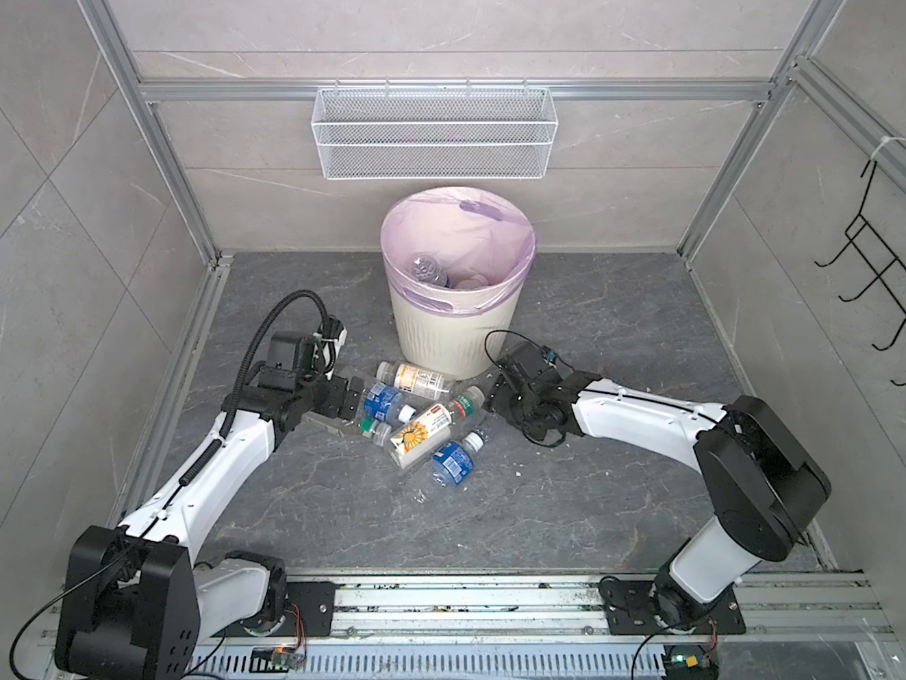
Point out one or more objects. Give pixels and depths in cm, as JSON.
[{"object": "white wire mesh basket", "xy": [483, 139], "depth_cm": 89.8}, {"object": "black wire hook rack", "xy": [865, 236], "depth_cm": 77.3}, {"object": "aluminium mounting rail", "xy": [818, 611], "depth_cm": 76.6}]
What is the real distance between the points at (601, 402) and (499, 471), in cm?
34.1
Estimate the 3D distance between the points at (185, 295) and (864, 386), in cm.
134.0
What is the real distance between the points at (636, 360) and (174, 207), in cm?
105.2
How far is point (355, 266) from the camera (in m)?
1.203
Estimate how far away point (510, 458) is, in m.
0.904
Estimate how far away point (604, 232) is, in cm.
122.2
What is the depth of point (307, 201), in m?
1.145
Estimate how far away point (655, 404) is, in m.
0.565
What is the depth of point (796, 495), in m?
0.468
